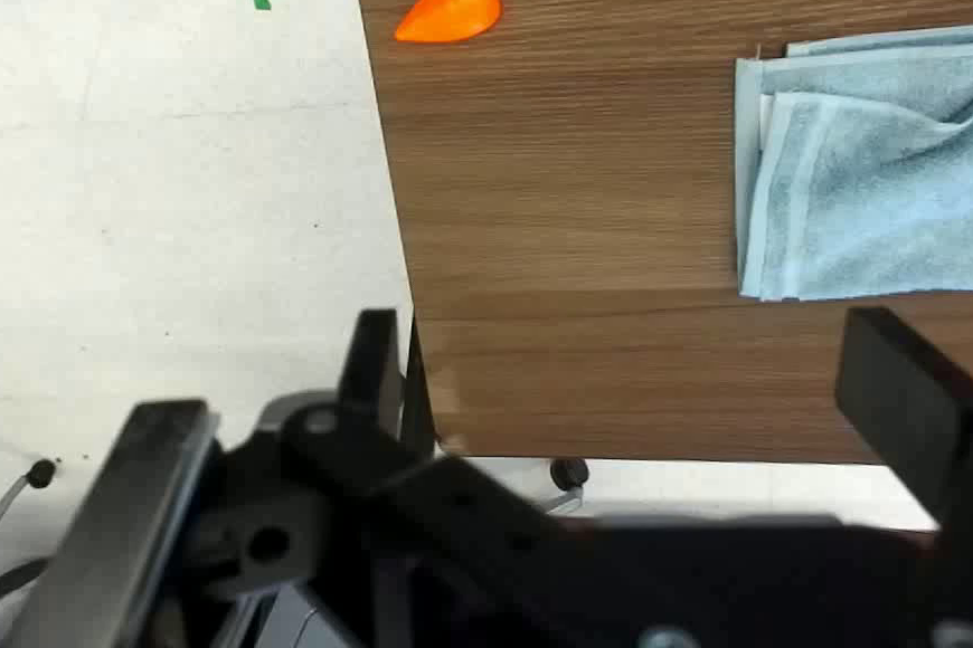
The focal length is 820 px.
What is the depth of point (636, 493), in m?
1.739
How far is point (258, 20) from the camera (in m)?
1.360
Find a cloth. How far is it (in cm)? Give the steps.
Position in the image: (891, 121)
Edges: (893, 34), (906, 290)
Apparent size = sqrt((906 - 893)**2 + (290 - 34)**2) = 256 px
Physical size ~ 18.2 cm
Depth = focal length * physical size / apparent size = 820 * 18.2 / 256 = 58.3 cm
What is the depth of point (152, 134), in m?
1.500
